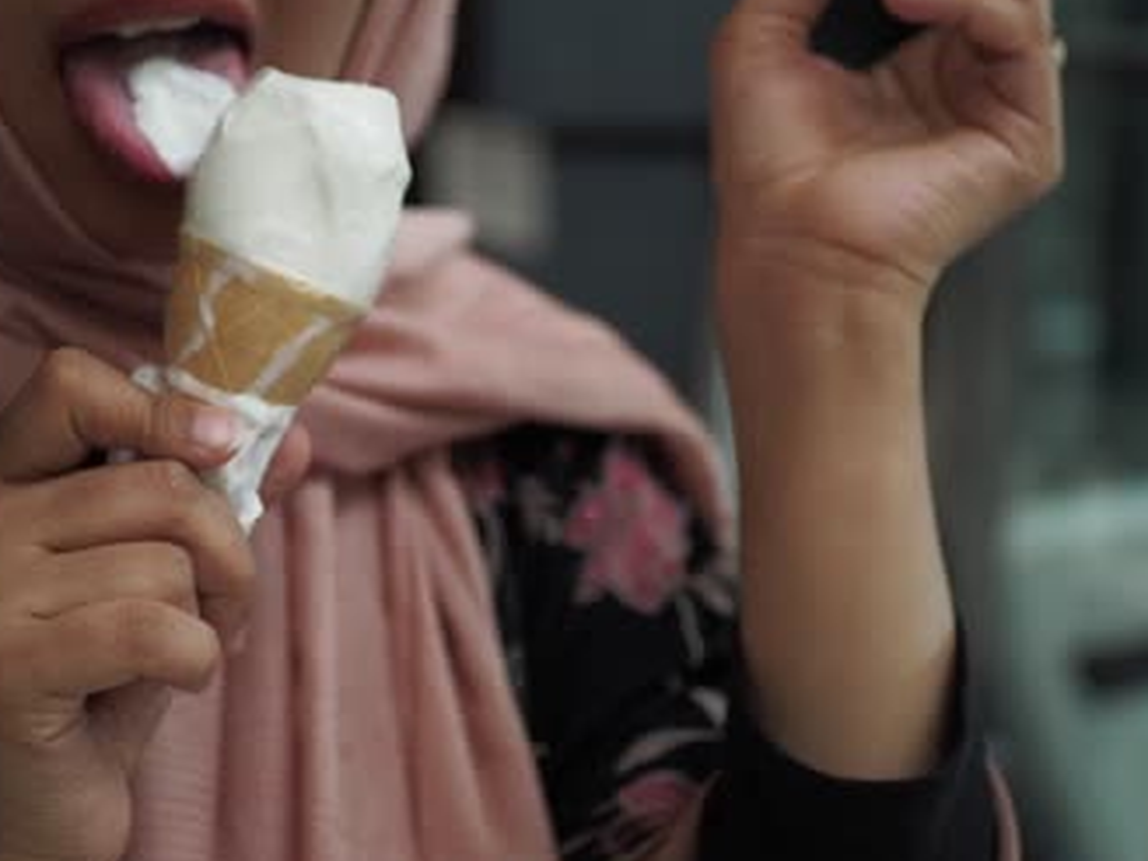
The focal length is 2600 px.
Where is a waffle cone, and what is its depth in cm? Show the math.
Position in the image: (253, 327)
Edge pixels: (169, 295), (334, 358)
Span in the image = √((334 - 169)² + (358 - 295)²) = 177 px
True span ≈ 4.8 cm
Depth = focal length × true span / span in the image = 2600 × 4.8 / 177 = 70.5 cm
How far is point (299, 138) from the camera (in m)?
0.709
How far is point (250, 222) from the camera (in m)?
0.705
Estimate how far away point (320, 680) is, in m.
0.825
